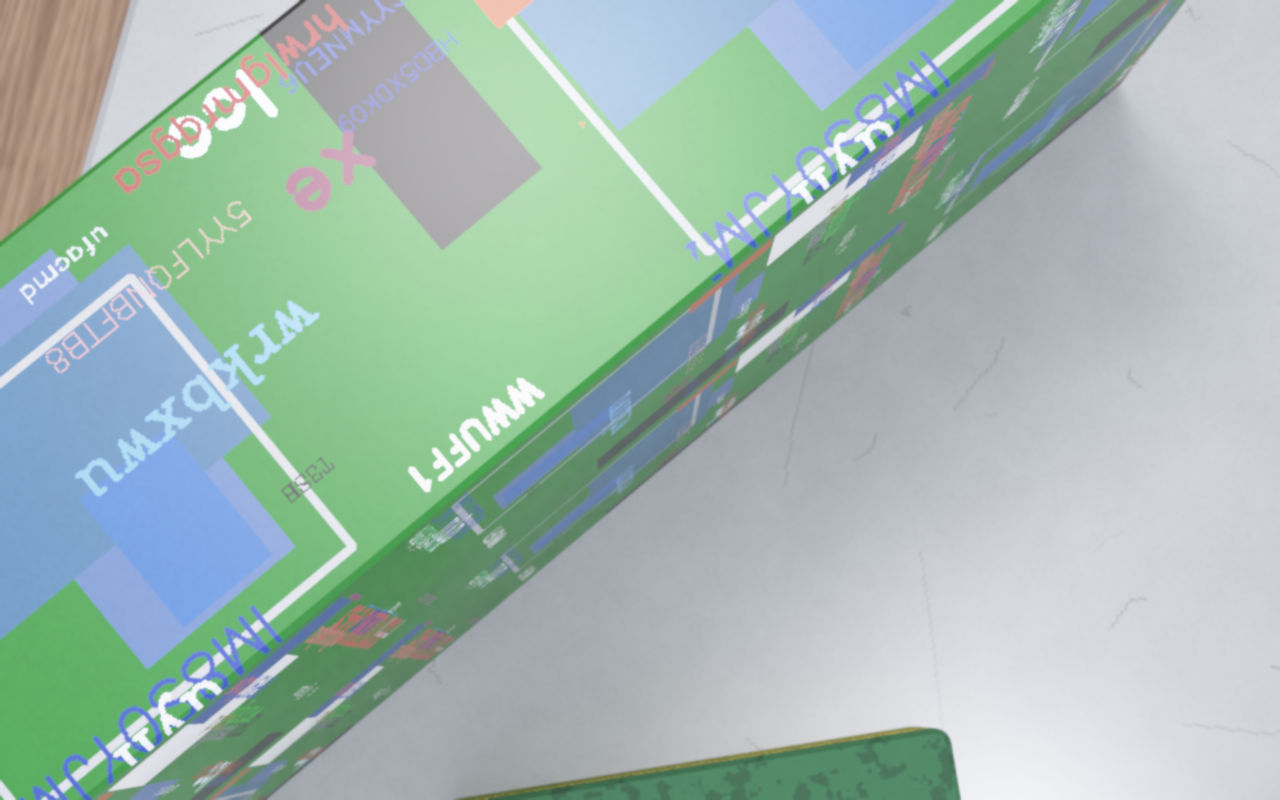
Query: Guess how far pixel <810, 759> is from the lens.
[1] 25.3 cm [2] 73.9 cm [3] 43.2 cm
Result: [3] 43.2 cm
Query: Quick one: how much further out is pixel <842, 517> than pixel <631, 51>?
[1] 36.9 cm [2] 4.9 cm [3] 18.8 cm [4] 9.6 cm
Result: [3] 18.8 cm
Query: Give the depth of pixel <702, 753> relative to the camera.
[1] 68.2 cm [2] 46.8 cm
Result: [2] 46.8 cm
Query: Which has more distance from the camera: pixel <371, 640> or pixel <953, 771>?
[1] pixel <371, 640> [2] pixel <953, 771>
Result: [2] pixel <953, 771>
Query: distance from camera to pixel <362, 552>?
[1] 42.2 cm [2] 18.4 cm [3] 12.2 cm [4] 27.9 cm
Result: [4] 27.9 cm
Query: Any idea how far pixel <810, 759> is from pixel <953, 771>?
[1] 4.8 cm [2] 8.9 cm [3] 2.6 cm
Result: [3] 2.6 cm
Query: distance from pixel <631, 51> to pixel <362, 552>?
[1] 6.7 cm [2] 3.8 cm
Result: [1] 6.7 cm
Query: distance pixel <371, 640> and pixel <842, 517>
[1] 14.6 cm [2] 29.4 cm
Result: [1] 14.6 cm
